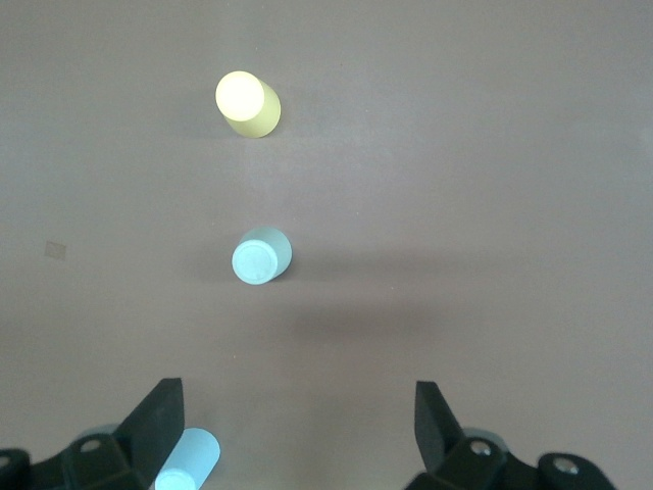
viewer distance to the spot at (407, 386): 593 mm.
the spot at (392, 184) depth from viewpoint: 551 mm.
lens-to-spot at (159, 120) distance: 544 mm.
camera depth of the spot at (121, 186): 558 mm.
